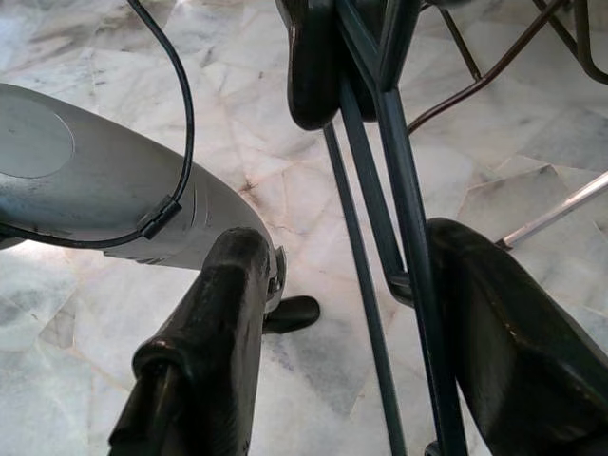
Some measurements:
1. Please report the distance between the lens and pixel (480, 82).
877 millimeters
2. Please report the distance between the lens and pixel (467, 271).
71 millimeters
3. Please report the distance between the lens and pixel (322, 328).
797 millimeters
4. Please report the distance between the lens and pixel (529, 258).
805 millimeters
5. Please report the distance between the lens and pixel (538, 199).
870 millimeters
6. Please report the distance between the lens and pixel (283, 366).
774 millimeters
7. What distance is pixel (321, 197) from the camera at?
958 millimeters
